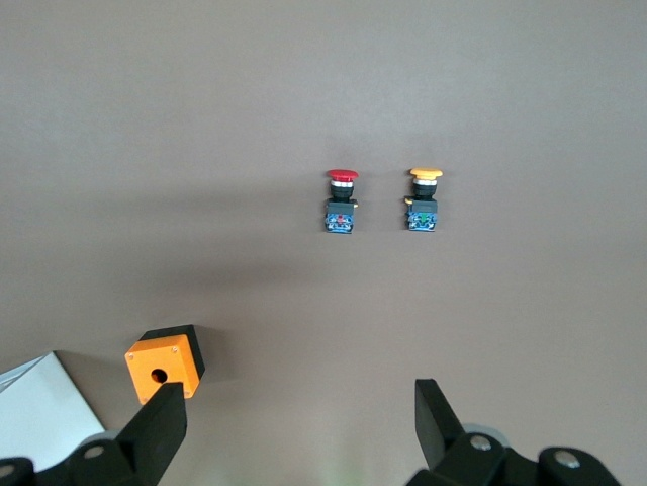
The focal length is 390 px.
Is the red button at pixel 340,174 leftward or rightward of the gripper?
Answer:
right
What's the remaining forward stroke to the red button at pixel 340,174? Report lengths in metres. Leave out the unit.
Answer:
0.333
